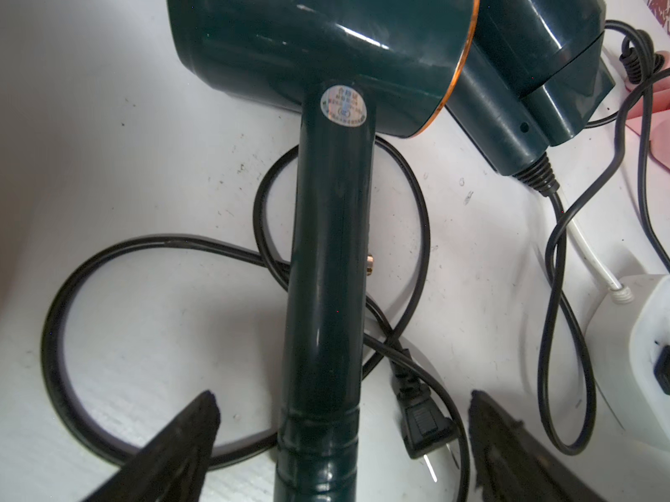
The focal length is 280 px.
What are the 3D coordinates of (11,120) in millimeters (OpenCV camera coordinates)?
(-132, -50, 116)

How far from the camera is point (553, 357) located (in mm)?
197

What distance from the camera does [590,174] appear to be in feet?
0.774

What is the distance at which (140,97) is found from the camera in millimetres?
132

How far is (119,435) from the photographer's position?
116 millimetres

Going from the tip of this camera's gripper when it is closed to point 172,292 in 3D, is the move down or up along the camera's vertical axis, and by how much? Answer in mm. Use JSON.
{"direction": "up", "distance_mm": 32}

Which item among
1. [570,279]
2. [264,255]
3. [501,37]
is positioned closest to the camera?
[264,255]

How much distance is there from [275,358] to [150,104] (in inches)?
4.99

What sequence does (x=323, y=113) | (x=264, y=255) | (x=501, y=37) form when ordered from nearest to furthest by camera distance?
(x=323, y=113) < (x=264, y=255) < (x=501, y=37)

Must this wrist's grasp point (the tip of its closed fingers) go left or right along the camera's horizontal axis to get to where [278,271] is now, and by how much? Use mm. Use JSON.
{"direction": "left", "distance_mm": 29}

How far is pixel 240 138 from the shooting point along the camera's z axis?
0.473 feet

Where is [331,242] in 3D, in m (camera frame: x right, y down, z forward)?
(-0.001, -0.003, 0.110)

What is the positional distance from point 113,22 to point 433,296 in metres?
0.210

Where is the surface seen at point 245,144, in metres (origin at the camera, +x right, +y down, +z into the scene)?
(-0.046, -0.051, 0.145)

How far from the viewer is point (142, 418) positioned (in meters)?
0.119

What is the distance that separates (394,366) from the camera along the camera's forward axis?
151 millimetres

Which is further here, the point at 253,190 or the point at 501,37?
the point at 501,37

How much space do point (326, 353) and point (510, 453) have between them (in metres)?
0.060

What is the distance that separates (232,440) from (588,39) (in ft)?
0.903

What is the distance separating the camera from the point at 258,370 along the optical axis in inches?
5.25

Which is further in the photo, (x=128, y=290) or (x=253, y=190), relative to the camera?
(x=253, y=190)

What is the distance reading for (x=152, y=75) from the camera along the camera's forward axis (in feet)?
0.442

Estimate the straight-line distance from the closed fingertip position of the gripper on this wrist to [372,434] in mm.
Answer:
68

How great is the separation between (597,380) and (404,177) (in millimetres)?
200

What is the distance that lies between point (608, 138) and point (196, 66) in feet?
1.108

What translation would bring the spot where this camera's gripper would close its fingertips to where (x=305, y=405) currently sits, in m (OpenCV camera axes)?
(-0.013, 0.004, 0.008)
